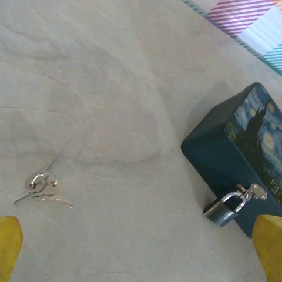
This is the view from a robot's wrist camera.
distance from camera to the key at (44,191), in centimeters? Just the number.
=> 20.3
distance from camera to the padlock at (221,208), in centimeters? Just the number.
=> 27.6
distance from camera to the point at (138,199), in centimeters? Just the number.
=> 25.1
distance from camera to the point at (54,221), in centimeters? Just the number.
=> 20.0
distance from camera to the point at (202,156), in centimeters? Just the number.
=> 28.8
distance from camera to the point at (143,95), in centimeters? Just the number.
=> 30.1
